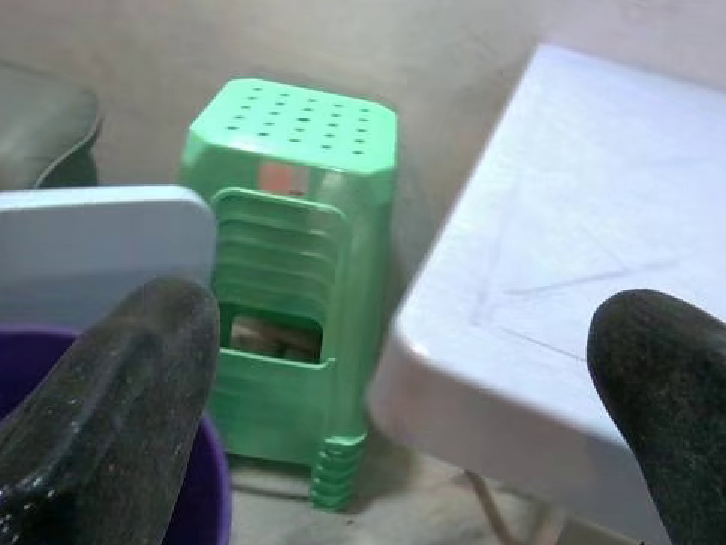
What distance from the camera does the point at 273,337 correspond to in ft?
2.879

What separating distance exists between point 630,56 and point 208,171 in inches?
24.07

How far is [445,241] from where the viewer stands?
0.302 meters

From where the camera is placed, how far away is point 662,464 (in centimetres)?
8.3

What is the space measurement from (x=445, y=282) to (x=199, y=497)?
0.709 ft

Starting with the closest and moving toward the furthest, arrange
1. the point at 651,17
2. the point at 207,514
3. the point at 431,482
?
1. the point at 207,514
2. the point at 651,17
3. the point at 431,482

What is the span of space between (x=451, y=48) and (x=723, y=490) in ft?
2.929

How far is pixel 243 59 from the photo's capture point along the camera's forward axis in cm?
97.9

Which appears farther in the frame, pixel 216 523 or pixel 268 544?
pixel 268 544

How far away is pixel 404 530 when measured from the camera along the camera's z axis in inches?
37.42

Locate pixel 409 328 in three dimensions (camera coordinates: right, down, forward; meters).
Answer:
(0.019, 0.022, 0.243)

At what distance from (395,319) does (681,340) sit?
17.1 centimetres

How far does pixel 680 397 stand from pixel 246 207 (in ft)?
2.299

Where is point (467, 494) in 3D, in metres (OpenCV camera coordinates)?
(0.177, 0.374, 1.022)

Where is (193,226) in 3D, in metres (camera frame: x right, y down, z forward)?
(-0.145, -0.039, 0.520)

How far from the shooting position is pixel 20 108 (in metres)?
0.818

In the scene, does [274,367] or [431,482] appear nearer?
[274,367]

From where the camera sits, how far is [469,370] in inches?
9.07

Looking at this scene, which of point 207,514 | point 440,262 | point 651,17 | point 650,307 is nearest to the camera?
point 650,307

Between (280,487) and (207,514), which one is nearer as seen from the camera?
(207,514)

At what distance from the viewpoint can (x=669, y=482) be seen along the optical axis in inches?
3.18

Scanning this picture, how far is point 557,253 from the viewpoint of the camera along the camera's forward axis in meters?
0.317

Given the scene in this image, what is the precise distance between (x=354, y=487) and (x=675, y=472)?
966mm
